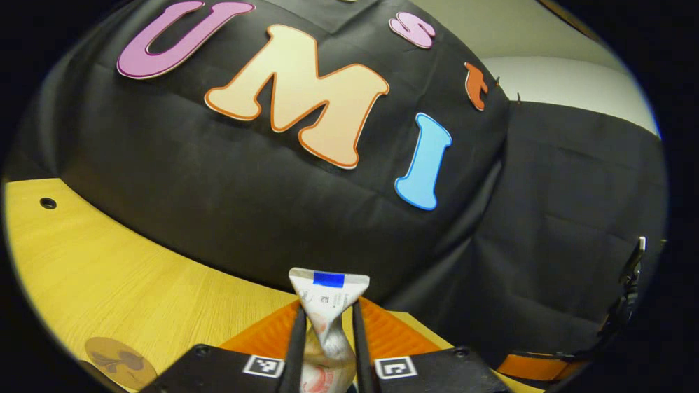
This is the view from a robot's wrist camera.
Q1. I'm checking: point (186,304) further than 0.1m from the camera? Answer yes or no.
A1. Yes.

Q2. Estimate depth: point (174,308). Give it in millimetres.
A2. 202mm.

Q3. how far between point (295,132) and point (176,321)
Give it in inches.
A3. 16.9in.

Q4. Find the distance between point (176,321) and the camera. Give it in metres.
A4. 0.180m.

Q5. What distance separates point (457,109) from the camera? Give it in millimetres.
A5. 626mm.

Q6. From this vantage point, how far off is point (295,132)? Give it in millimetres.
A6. 428mm.

